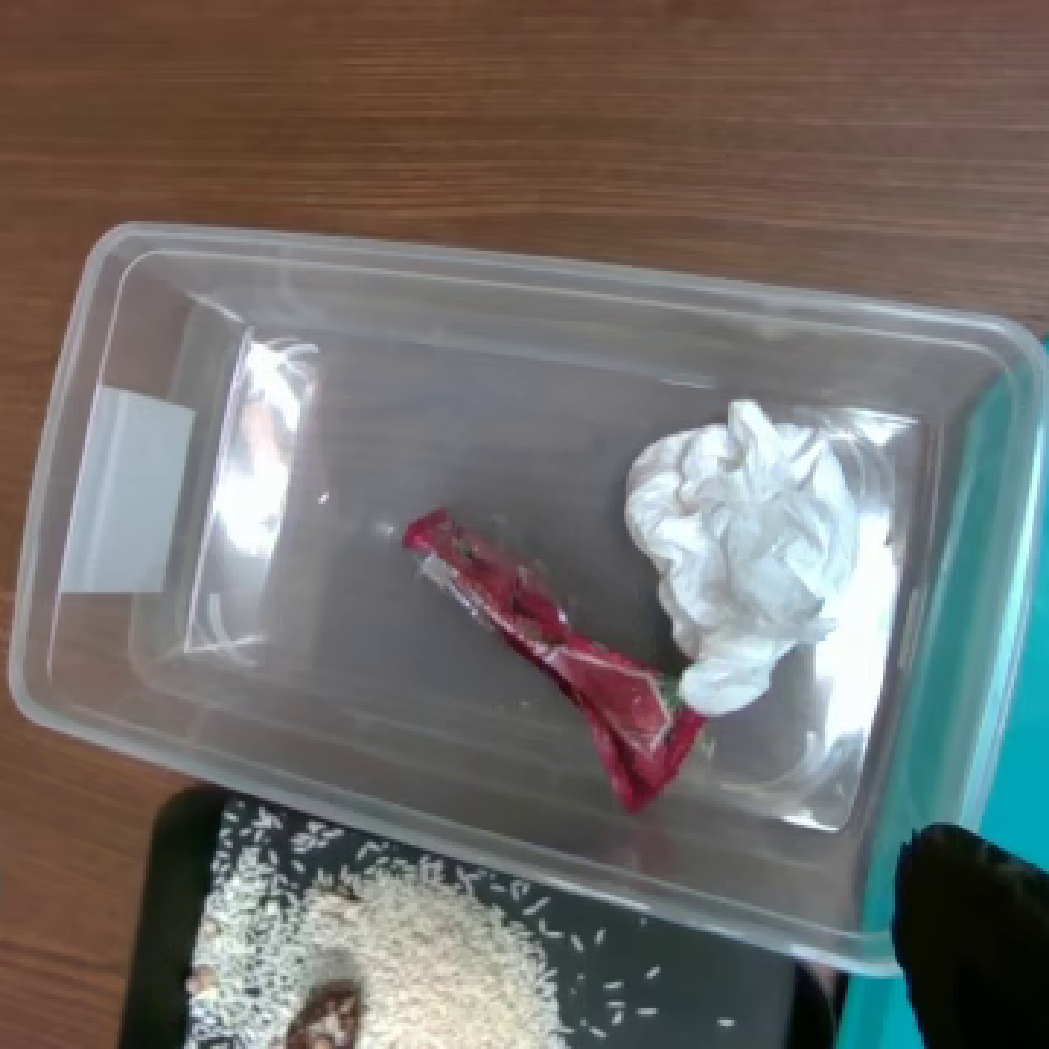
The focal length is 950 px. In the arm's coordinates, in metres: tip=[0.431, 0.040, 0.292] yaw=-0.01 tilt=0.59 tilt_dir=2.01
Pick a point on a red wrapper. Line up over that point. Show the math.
Red wrapper: pixel (642, 727)
Going straight down, the gripper lands at: (644, 668)
Offset right in the picture ≈ -0.001 m
Offset up in the picture ≈ -0.021 m
Picture right, in the arm's axes = (cos(yaw), sin(yaw)) = (cos(-0.01), sin(-0.01)) = (1.000, -0.010)
Picture up, in the arm's axes = (-sin(yaw), cos(yaw)) = (0.010, 1.000)
Move = offset right * picture right + offset up * picture up = -0.001 * (1.000, -0.010) + (-0.021) * (0.010, 1.000) = (-0.001, -0.021) m
Target = tip + move = (0.431, 0.040) + (-0.001, -0.021) = (0.430, 0.019) m
Distance to move = sqrt((-0.001)^2 + (-0.021)^2) = 0.021 m
Already lined up (within 0.02 m)? 0.021 >= 0.02, so no
